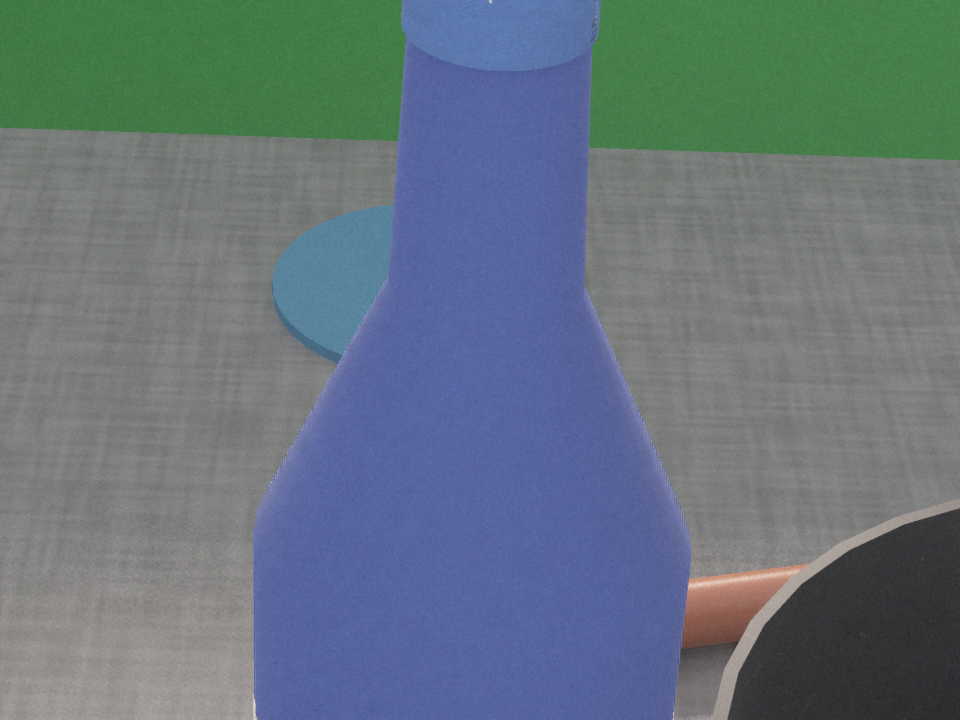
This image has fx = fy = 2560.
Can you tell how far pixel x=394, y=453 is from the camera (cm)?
approx. 40.9 cm

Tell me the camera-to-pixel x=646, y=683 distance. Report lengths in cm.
approx. 43.2 cm

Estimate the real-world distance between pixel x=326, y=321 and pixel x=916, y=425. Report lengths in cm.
approx. 19.1 cm

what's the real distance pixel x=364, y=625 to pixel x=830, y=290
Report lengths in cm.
approx. 47.5 cm

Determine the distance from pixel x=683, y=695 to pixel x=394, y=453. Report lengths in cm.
approx. 30.0 cm

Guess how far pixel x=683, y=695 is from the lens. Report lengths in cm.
approx. 69.1 cm

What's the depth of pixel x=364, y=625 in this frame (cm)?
approx. 41.5 cm

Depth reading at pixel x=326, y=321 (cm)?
approx. 82.8 cm

